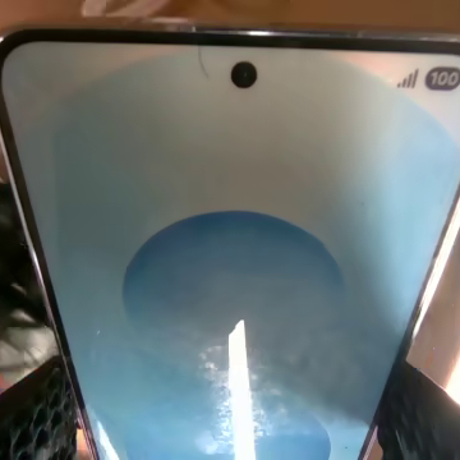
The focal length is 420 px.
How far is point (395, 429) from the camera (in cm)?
8.3
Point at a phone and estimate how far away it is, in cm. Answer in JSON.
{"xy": [244, 164], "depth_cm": 6.2}
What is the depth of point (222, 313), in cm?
7.6
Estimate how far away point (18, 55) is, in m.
0.06
